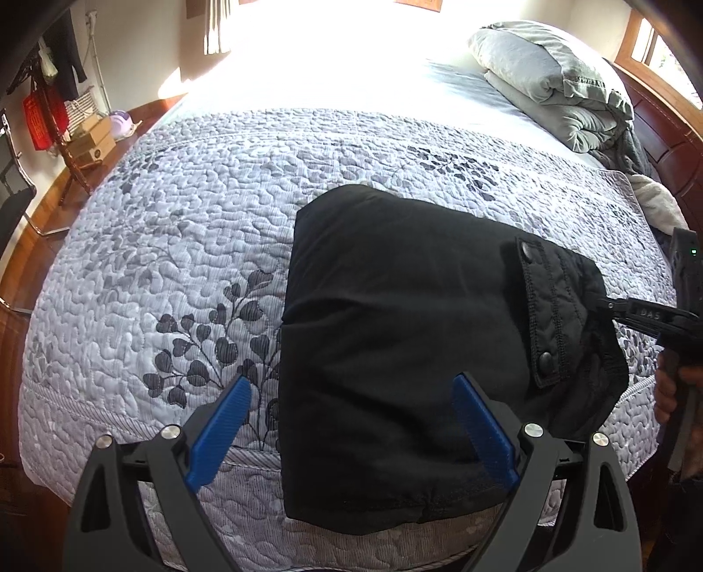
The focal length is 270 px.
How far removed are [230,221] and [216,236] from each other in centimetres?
2.6

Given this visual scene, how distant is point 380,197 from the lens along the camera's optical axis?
0.654 ft

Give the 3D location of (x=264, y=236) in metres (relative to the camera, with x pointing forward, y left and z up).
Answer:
(0.275, 0.093, 0.068)

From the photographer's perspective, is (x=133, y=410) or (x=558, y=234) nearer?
(x=133, y=410)

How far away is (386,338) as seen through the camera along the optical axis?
155 mm

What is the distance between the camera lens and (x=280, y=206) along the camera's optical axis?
30.0 centimetres

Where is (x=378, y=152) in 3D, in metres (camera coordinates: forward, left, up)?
(0.395, -0.046, 0.240)

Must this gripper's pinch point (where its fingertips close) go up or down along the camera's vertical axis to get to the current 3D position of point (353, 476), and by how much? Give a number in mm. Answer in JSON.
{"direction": "down", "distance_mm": 63}

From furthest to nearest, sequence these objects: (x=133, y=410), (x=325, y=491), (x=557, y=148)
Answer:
(x=557, y=148)
(x=133, y=410)
(x=325, y=491)

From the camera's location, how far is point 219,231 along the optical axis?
0.273 metres

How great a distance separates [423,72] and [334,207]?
103.0 cm

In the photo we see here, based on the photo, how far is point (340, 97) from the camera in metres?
0.537

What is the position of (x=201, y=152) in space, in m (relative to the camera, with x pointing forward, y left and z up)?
(0.360, 0.257, 0.251)

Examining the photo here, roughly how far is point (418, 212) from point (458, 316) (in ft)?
0.270

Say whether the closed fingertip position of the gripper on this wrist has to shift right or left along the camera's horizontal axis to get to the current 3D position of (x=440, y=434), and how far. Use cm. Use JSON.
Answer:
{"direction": "right", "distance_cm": 5.2}

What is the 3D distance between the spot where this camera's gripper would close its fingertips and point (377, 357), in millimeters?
26

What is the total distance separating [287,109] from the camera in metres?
0.473

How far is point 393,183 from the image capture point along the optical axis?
1.156ft

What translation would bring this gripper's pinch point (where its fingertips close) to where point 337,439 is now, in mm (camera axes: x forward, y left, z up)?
(5, 7, -43)

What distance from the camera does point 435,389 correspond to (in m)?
0.144

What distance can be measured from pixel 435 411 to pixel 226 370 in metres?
0.165

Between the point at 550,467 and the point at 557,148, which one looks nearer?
the point at 550,467

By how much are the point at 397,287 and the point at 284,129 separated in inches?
16.71

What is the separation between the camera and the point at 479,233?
18.6 centimetres

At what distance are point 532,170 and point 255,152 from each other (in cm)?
56.5

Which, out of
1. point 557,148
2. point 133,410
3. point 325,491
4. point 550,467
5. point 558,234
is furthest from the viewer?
point 557,148

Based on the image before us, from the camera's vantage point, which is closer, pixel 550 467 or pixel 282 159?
pixel 550 467
